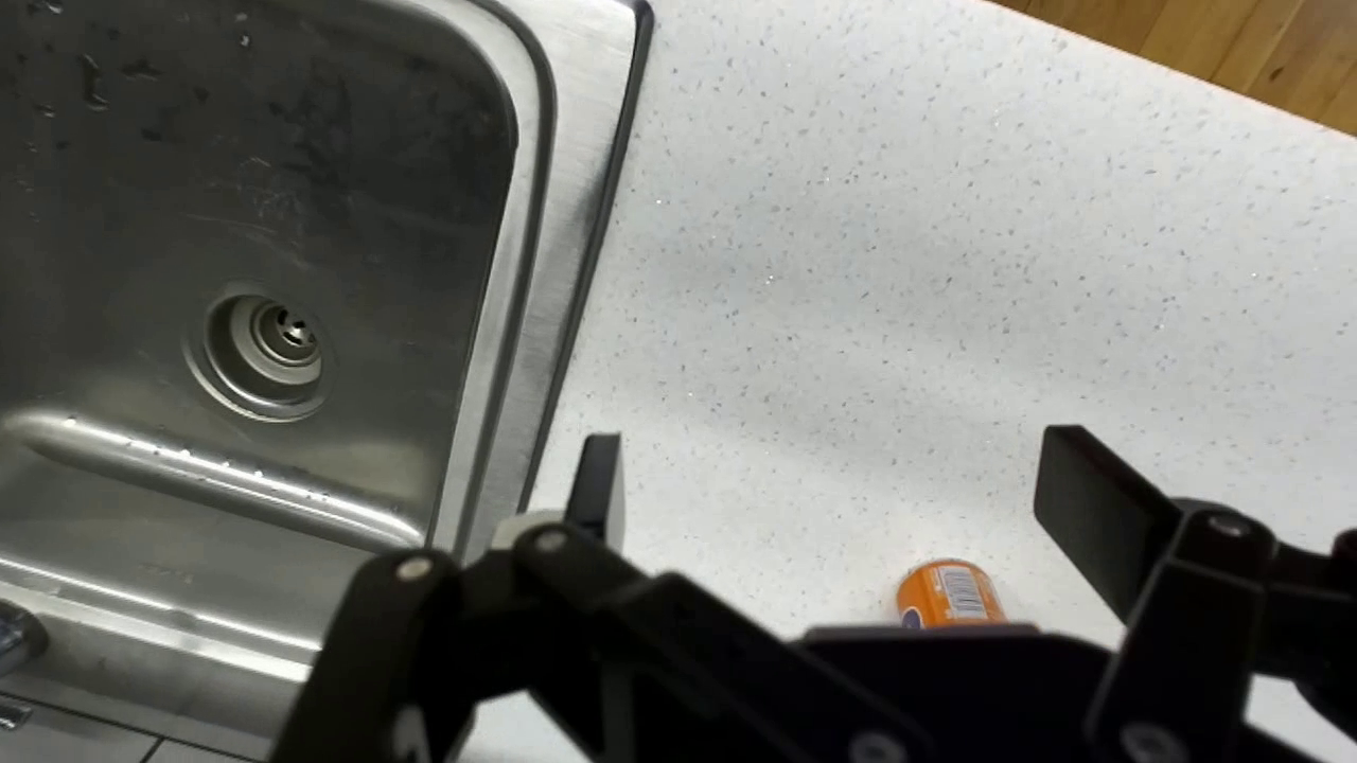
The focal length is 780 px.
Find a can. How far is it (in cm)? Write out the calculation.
Location: (949, 595)
Edge pixels: (895, 596), (993, 591)
Apparent size = √((993 - 895)² + (596 - 591)²) = 98 px
Physical size ≈ 5.7 cm
Depth = focal length × physical size / apparent size = 780 × 5.7 / 98 = 45.4 cm
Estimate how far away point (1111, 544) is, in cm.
13.4
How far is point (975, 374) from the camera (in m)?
0.414
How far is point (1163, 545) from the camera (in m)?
0.123
